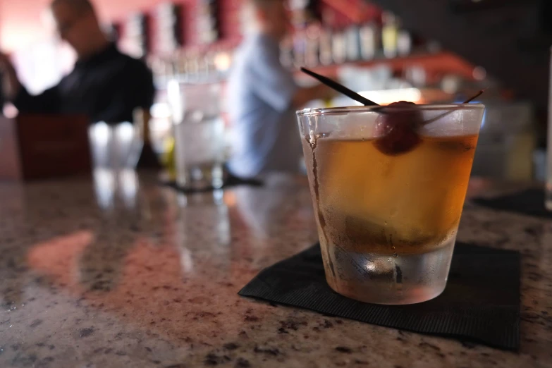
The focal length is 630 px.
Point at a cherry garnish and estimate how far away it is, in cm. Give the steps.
Pixel: (398, 128)
Edges: (387, 154), (409, 102)
Size in pixels = sqrt((409 - 387)**2 + (154 - 102)**2) = 56 px
True size ~ 2.6 cm
Distance = focal length * true size / size in pixels = 630 * 2.6 / 56 = 29.2 cm
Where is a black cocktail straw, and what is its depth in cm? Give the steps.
Pixel: (340, 88)
Edges: (301, 68), (378, 105)
Size in pixels = sqrt((378 - 301)**2 + (105 - 68)**2) = 85 px
True size ~ 4.3 cm
Distance = focal length * true size / size in pixels = 630 * 4.3 / 85 = 31.9 cm
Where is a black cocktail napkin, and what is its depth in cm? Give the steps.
Pixel: (444, 314)
Edges: (245, 287), (518, 304)
Size in pixels = sqrt((518 - 245)**2 + (304 - 287)**2) = 274 px
True size ~ 13.7 cm
Distance = focal length * true size / size in pixels = 630 * 13.7 / 274 = 31.5 cm
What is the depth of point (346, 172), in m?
0.307
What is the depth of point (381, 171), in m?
0.302
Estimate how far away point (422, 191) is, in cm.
30.1
